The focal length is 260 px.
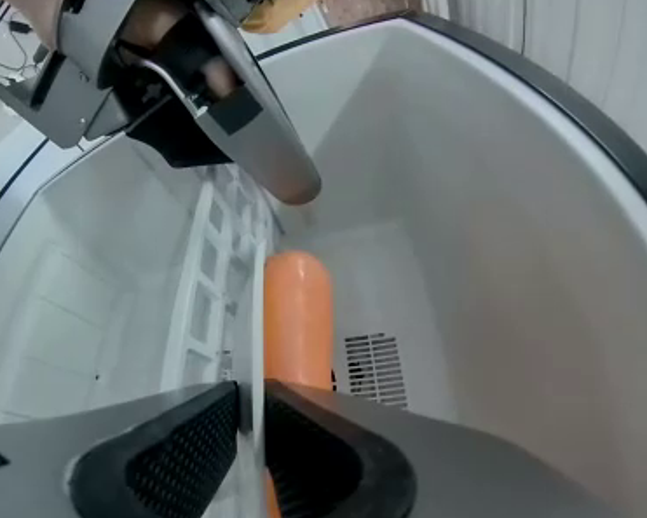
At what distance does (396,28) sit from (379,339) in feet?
0.862

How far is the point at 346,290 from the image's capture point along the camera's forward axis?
0.957ft

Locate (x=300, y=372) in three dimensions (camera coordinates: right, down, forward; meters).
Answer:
(-0.009, 0.055, 0.123)

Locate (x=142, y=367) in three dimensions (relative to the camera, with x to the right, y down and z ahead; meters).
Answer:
(-0.222, 0.144, 0.268)

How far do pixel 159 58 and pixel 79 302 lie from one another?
0.335 metres

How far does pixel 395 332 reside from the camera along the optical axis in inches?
10.54

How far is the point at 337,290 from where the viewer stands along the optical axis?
0.293 m

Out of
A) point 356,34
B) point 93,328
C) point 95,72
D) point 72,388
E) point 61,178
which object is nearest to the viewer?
point 95,72

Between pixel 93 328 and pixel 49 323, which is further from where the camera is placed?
pixel 93 328

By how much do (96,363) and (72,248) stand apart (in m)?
0.166

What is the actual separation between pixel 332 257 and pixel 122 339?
1.009 ft

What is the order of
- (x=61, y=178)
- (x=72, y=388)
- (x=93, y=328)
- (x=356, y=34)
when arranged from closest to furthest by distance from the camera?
(x=356, y=34) < (x=61, y=178) < (x=72, y=388) < (x=93, y=328)

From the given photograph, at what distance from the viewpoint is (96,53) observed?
6.0cm

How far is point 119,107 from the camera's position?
0.092 meters

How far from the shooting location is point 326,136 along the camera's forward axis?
22.0 centimetres

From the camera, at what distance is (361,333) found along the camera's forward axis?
271mm

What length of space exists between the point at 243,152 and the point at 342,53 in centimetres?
12.0

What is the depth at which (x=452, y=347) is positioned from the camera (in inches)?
9.73

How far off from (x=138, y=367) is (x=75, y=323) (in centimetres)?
10.4

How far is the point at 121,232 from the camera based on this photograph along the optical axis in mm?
258

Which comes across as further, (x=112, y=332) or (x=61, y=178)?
(x=112, y=332)

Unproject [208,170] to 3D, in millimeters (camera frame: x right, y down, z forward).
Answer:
(-76, -62, 161)

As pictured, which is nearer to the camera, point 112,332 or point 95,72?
point 95,72
